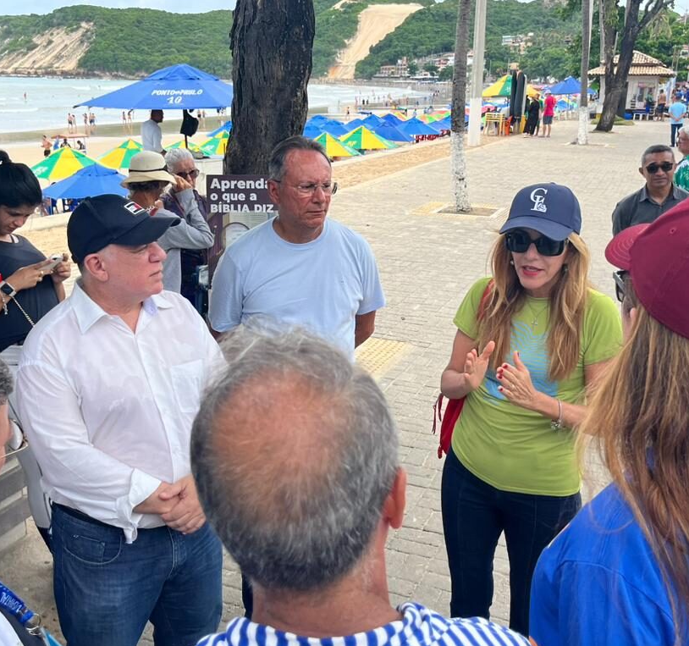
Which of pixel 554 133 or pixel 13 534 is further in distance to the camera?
pixel 554 133

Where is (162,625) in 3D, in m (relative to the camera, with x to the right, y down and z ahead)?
(-0.64, 1.06, 2.51)

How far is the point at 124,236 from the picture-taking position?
224 centimetres

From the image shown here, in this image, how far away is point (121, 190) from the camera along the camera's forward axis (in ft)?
48.8

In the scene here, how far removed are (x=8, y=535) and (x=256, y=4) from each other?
3.72 m

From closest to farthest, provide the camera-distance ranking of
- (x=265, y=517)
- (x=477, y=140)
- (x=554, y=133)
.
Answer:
(x=265, y=517) < (x=477, y=140) < (x=554, y=133)

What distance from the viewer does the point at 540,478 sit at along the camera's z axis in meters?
2.49

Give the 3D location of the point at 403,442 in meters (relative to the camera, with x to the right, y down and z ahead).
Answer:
(0.42, 0.86, 5.18)

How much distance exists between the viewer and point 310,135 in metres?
29.0

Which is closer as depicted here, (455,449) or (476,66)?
(455,449)

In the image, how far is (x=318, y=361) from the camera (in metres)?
1.04

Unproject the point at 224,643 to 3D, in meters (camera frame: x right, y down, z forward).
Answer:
(-0.16, 0.43, 0.96)

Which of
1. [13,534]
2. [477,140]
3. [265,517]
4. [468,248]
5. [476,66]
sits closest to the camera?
[265,517]

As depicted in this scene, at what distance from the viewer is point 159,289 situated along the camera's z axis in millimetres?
2345

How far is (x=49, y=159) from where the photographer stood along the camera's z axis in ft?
60.1

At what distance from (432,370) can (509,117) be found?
100ft

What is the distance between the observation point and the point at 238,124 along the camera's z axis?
5312 mm

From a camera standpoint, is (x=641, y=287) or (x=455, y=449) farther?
(x=455, y=449)

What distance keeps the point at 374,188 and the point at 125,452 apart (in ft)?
51.2

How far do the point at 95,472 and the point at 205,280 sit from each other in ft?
10.6

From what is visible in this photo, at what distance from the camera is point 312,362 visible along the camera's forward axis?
103 centimetres

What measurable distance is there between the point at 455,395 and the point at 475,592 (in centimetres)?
75

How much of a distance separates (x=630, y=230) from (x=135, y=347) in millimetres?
1566
